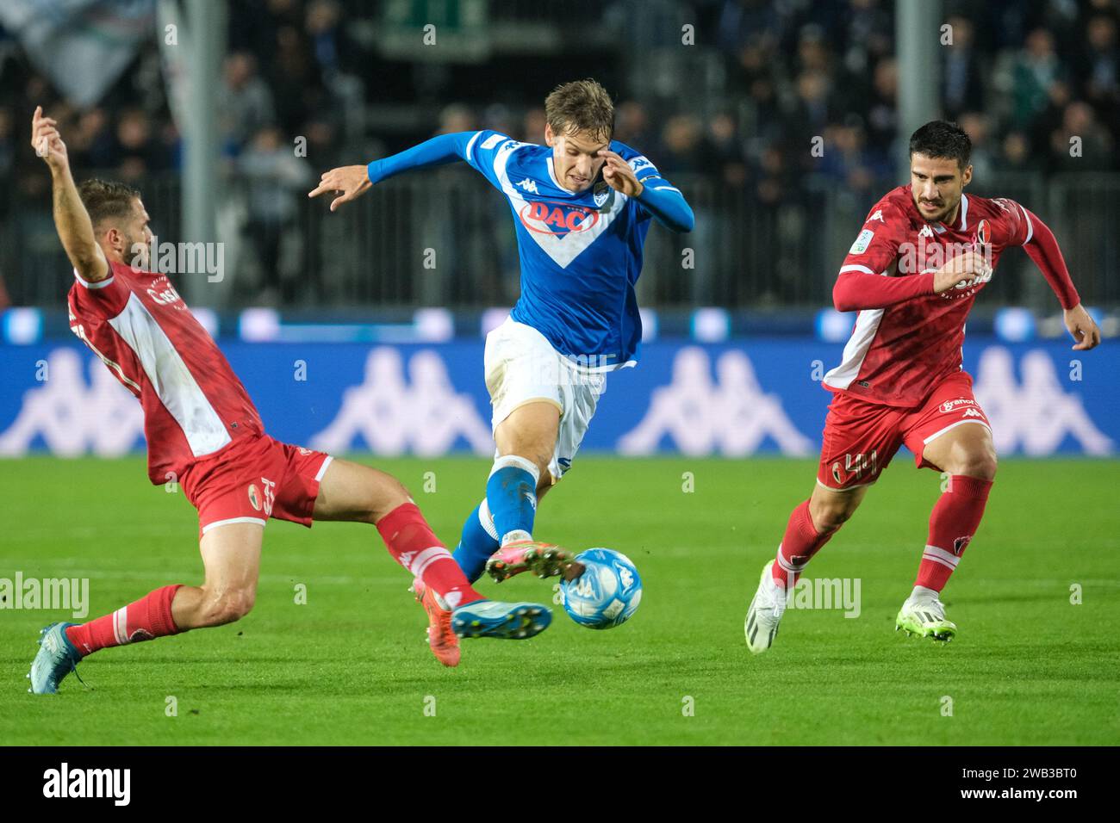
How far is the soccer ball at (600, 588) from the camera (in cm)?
687.1
